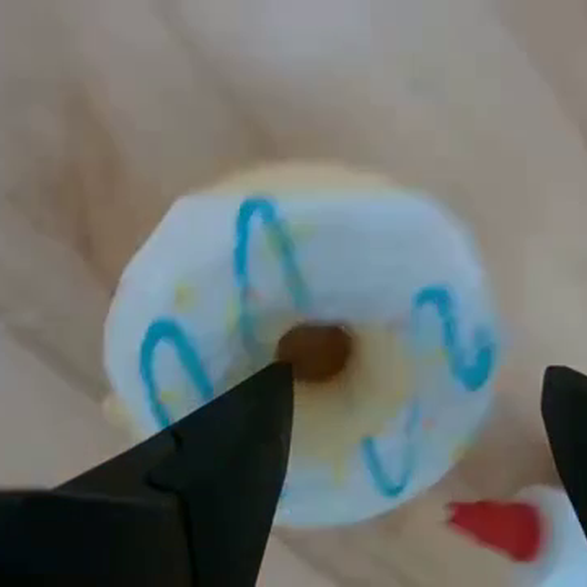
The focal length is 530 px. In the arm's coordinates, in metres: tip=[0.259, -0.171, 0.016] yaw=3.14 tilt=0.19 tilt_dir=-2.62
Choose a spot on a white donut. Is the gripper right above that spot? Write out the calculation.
White donut: pixel (305, 400)
Going straight down, the gripper lands at: (391, 334)
Gap right in the image ≈ -0.024 m
Gap up in the image ≈ -0.007 m
Image right, in the arm's axes = (cos(yaw), sin(yaw)) = (cos(3.14), sin(3.14)) = (-1.000, 0.002)
Image up, in the arm's axes = (-sin(yaw), cos(yaw)) = (-0.002, -1.000)
Move = gap right × image right + gap up × image up = -0.024 × (-1.000, 0.002) + (-0.007) × (-0.002, -1.000) = (0.024, 0.007) m
New position = tip + move = (0.259, -0.171) + (0.024, 0.007) = (0.283, -0.164) m
Distance to move = √(0.024² + 0.007²) = 0.025 m
Lined up (within 0.02 m)? 0.025 ≥ 0.02, so no
